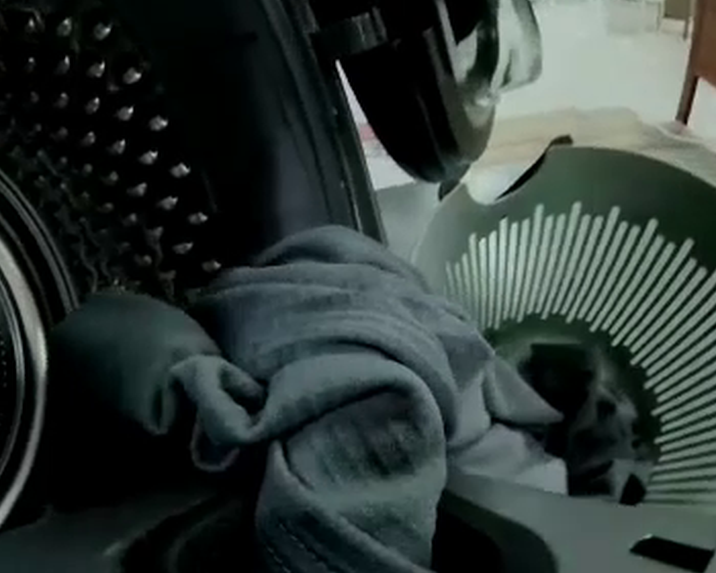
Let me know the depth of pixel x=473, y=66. 19.9 centimetres.
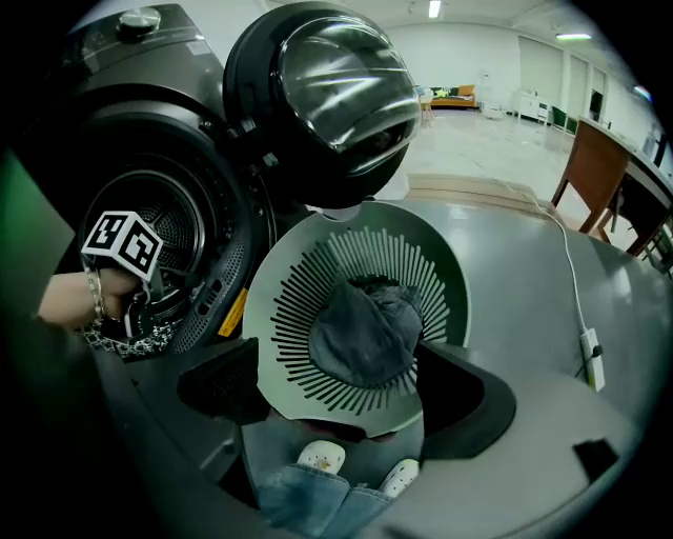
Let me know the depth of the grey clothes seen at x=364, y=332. 31.6 centimetres.
